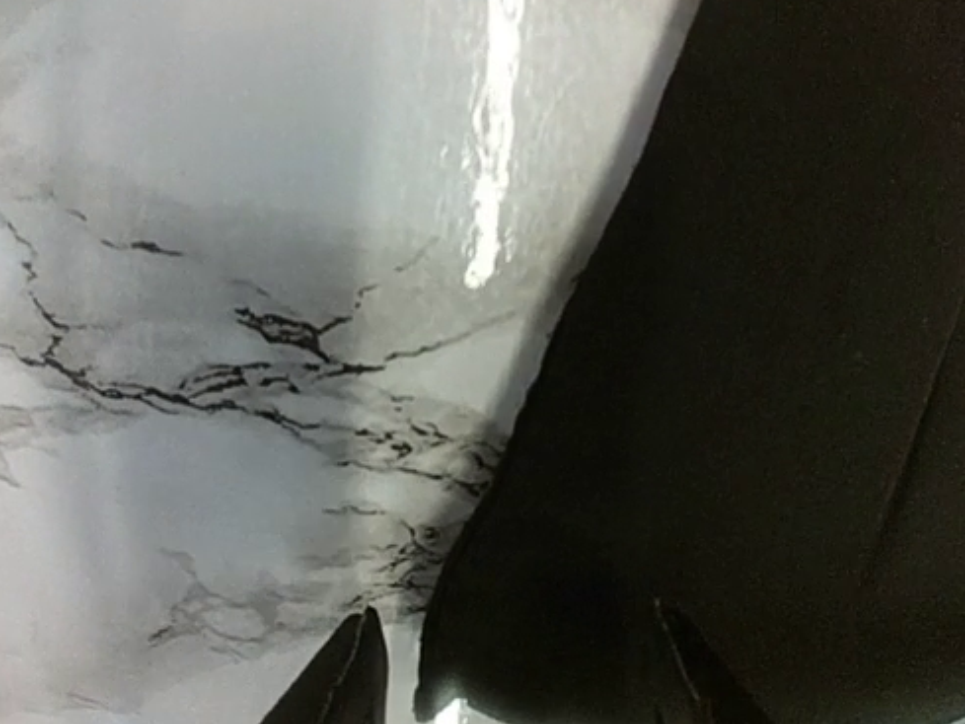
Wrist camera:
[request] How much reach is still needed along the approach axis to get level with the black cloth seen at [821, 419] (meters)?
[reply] about 0.036 meters
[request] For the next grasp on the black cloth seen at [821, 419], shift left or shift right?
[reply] right
